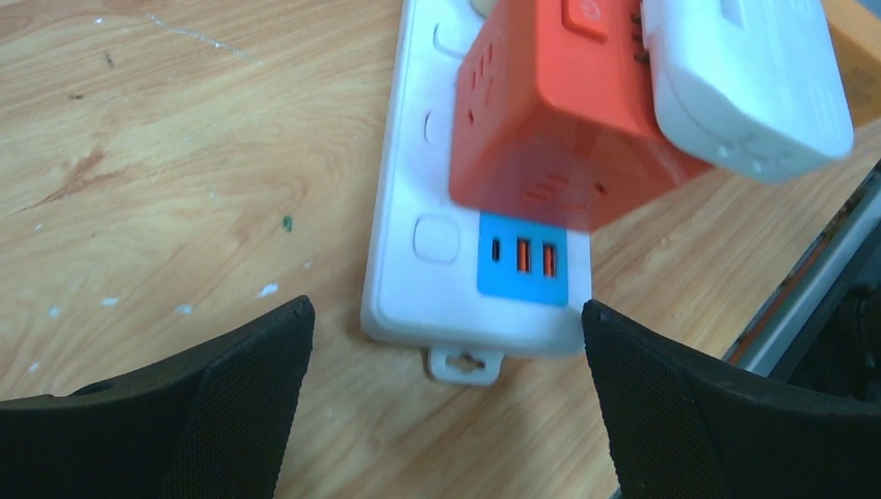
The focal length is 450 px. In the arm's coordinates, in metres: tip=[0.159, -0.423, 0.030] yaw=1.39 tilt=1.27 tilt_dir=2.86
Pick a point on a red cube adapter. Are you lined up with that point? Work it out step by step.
Red cube adapter: pixel (540, 135)
Where the gripper would land if lowered vertically: (446, 309)
Error right in the picture ≈ 0.005 m
Error up in the picture ≈ 0.029 m
Picture right, in the arm's axes = (cos(yaw), sin(yaw)) = (cos(1.39), sin(1.39)) = (0.180, 0.984)
Picture up, in the arm's axes = (-sin(yaw), cos(yaw)) = (-0.984, 0.180)
Move = error right · picture right + error up · picture up = 0.005 · (0.180, 0.984) + 0.029 · (-0.984, 0.180) = (-0.028, 0.010) m
Goal = tip + move = (0.159, -0.423) + (-0.028, 0.010) = (0.131, -0.413) m
Length of the move = √((-0.028)² + 0.010²) = 0.030 m
Lined up (within 0.02 m)? 0.030 ≥ 0.02, so no
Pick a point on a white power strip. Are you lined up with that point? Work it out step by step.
White power strip: pixel (421, 135)
Where the gripper would land if lowered vertically: (446, 309)
Error right in the picture ≈ -0.014 m
Error up in the picture ≈ 0.057 m
Picture right, in the arm's axes = (cos(yaw), sin(yaw)) = (cos(1.39), sin(1.39)) = (0.180, 0.984)
Picture up, in the arm's axes = (-sin(yaw), cos(yaw)) = (-0.984, 0.180)
Move = error right · picture right + error up · picture up = -0.014 · (0.180, 0.984) + 0.057 · (-0.984, 0.180) = (-0.059, -0.004) m
Goal = tip + move = (0.159, -0.423) + (-0.059, -0.004) = (0.100, -0.427) m
Length of the move = √((-0.059)² + (-0.004)²) = 0.059 m
Lined up (within 0.02 m)? 0.059 ≥ 0.02, so no
